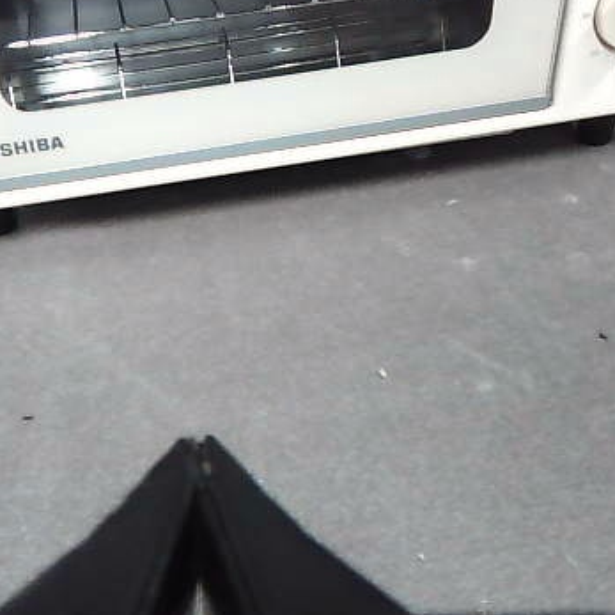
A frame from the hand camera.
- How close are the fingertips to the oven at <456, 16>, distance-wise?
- The Euclidean distance from the gripper fingertips to the oven at <456, 16> is 309 millimeters.
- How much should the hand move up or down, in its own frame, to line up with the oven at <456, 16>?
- The up/down move of the end effector in its own frame that lines it up with the oven at <456, 16> is 63 millimeters up.
